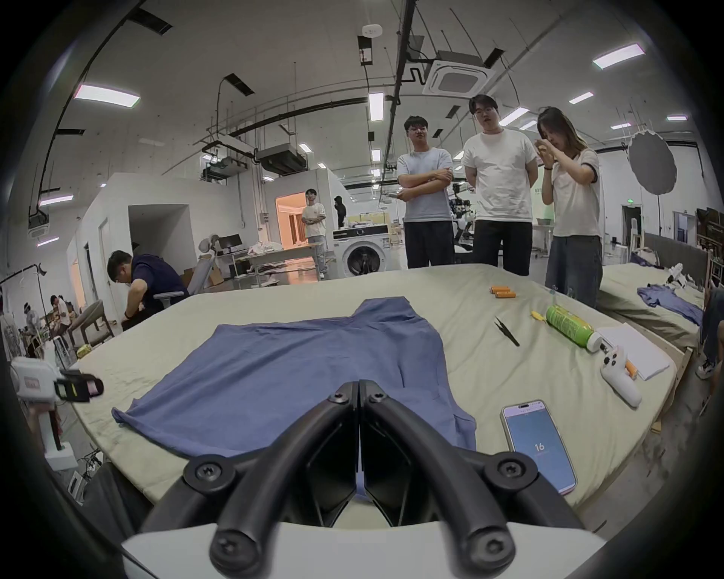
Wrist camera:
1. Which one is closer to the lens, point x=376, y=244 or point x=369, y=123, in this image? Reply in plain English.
Looking at point x=376, y=244 and point x=369, y=123, what sits nearer the lens is point x=376, y=244.
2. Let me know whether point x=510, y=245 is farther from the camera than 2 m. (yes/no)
no
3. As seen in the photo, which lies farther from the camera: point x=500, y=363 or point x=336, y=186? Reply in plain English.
Ranking point x=500, y=363 and point x=336, y=186 by depth, the farther comes out as point x=336, y=186.
